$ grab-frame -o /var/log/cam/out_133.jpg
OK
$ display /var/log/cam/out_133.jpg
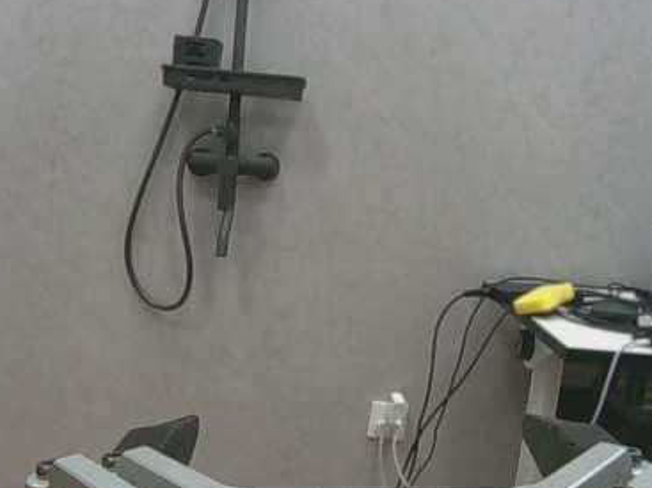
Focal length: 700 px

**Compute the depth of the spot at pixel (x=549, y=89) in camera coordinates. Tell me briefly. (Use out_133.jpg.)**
1.52 m, roughly.

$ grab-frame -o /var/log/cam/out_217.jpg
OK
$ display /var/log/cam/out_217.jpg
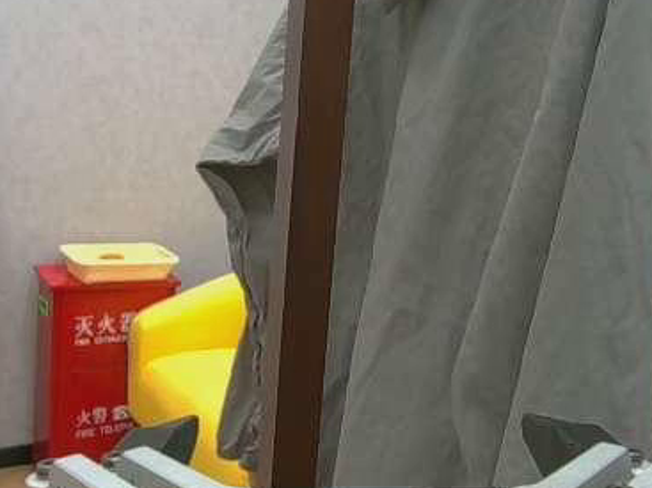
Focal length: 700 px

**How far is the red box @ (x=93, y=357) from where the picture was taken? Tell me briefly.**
Roughly 1.72 m.

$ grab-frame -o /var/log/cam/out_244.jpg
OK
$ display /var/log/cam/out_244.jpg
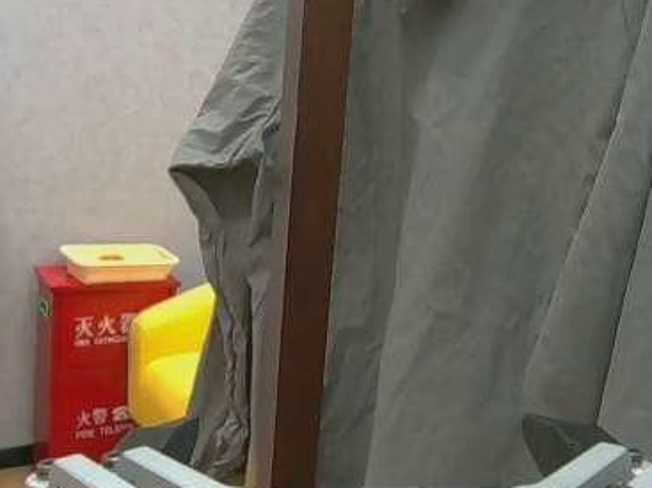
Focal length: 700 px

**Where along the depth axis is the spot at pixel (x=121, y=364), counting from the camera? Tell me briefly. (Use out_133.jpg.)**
1.59 m, roughly.

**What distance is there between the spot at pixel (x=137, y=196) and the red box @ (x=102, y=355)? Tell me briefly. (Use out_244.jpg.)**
About 0.49 m, straight-line.

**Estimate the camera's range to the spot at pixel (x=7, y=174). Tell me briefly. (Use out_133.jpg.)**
Estimated at 1.52 m.

